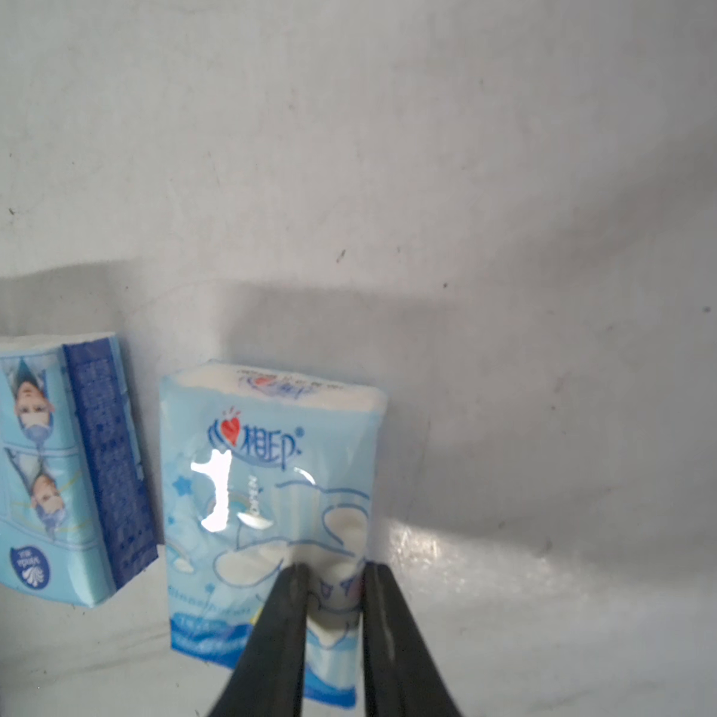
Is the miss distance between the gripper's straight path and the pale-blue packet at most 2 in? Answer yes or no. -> Yes.
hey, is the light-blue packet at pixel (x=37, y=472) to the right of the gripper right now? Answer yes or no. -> No.
